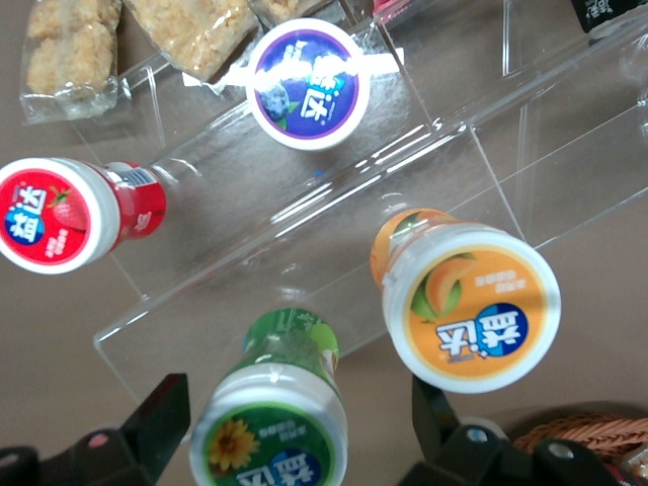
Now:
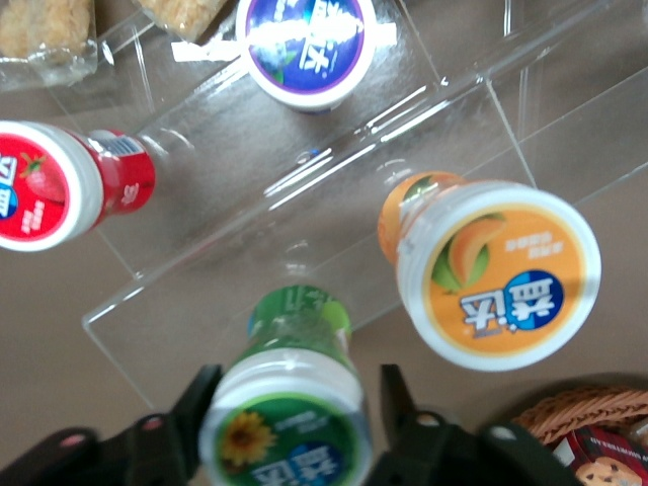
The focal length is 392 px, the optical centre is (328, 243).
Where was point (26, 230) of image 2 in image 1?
[50, 255]
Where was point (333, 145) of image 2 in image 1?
[332, 179]
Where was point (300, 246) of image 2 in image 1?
[298, 273]
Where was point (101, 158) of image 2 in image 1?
[119, 189]
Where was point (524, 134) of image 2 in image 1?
[519, 167]
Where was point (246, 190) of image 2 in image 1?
[250, 219]
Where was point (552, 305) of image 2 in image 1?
[518, 334]
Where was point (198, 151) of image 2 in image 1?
[206, 180]
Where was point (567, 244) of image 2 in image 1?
[530, 281]
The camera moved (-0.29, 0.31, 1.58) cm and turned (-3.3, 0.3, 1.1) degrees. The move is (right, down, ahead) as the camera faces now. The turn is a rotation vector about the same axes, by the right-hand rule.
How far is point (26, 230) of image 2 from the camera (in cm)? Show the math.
Same point in image 1: (50, 255)
Lens distortion: small
With the camera's turn undone = (50, 255) rotated by (3.3, -0.3, -1.1) degrees = (47, 238)
Shift in x = 47 - 26 = 21 px
Pixels from centre = 47 - 328 = -281 px
Depth = (focal length * move right - pixels from centre * move ahead) / shift = (392 * (-0.29) - (-281) * 1.58) / 21 = (-113.68 - (-443.98)) / 21 = 330.3 / 21 = 15.7 cm
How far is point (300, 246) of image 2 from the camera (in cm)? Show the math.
Same point in image 1: (298, 273)
Lens distortion: small
With the camera's turn undone = (298, 273) rotated by (3.3, -0.3, -1.1) degrees = (296, 251)
Shift in y = 251 - 246 = 5 px, too small to triangulate
Depth by eye: about 19.2 cm
